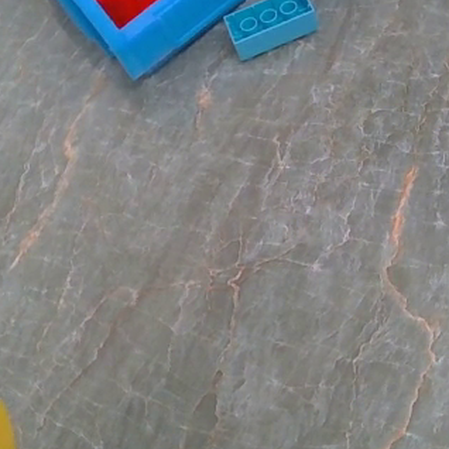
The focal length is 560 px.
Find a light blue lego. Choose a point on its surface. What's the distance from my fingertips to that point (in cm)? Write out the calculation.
Where the fingertips would meet: at (285, 425), depth ≈ 9.4 cm
Light blue lego: at (283, 17), depth ≈ 41.8 cm
Ahead = object depth - fingertip depth = 41.8 - 9.4 = 32.4 cm
Right of the fingertips ≈ 0.2 cm
Down from the fingertips ≈ -18.8 cm
Straight-line distance = √(ahead² + right² + down²) = √(32.4² + 0.2² + (-18.8)²) = 37.5 cm
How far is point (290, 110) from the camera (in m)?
0.397
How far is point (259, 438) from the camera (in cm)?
30.4
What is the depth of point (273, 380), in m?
0.316
